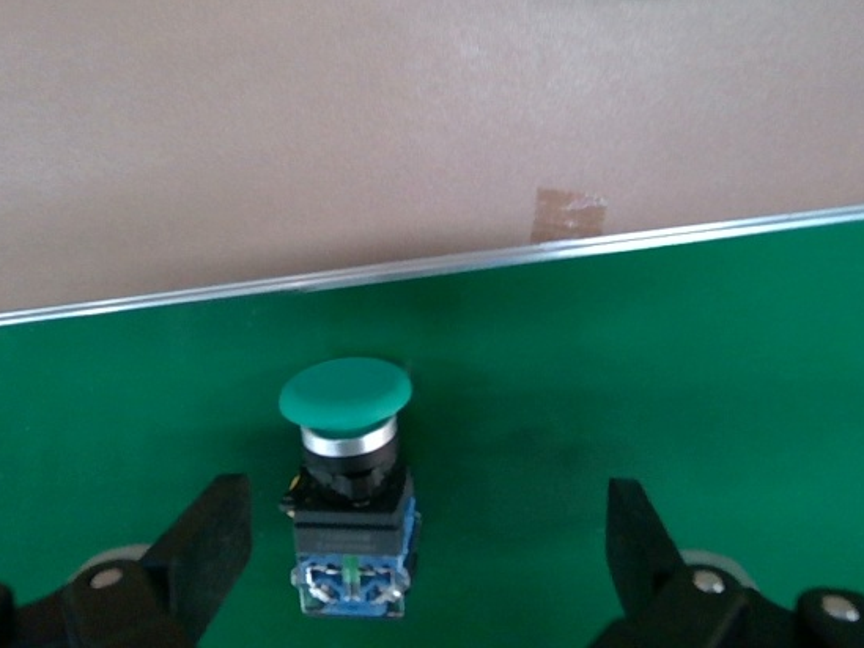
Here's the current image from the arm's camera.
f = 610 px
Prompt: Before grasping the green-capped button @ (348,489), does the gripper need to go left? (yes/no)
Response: yes

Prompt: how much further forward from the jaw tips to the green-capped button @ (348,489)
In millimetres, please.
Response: about 15 millimetres

